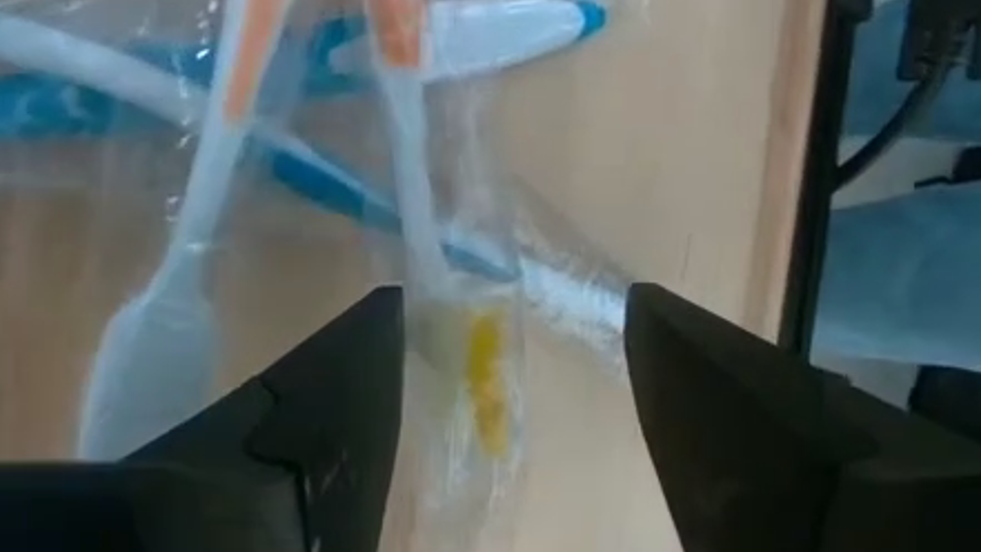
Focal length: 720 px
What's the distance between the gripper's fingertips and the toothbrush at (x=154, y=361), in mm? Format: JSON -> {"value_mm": 54}
